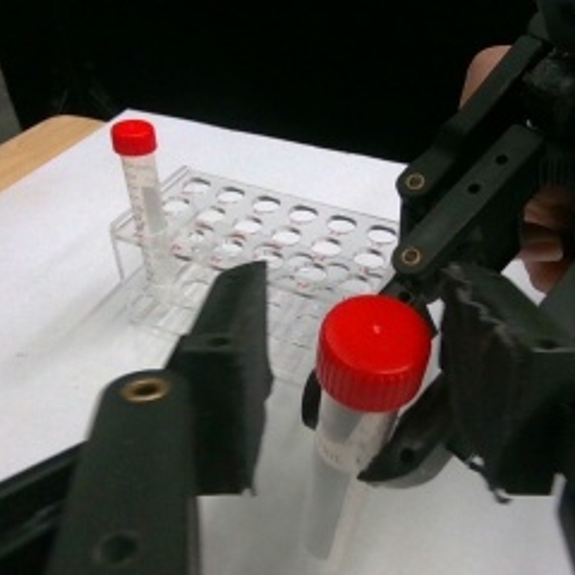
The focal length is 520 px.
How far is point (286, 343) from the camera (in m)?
0.315
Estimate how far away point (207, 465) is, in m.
0.080
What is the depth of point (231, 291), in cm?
9.3
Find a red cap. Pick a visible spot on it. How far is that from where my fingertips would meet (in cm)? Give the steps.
Where the fingertips would meet: at (357, 318), depth ≈ 11.2 cm
Red cap: at (374, 348), depth ≈ 9.3 cm
Forward = object depth − fingertip depth = 9.3 − 11.2 = -1.9 cm
Right of the fingertips ≈ 0.1 cm
Down from the fingertips ≈ 0.4 cm
Distance = √(forward² + right² + down²) = √((-1.9)² + 0.1² + 0.4²) = 1.9 cm
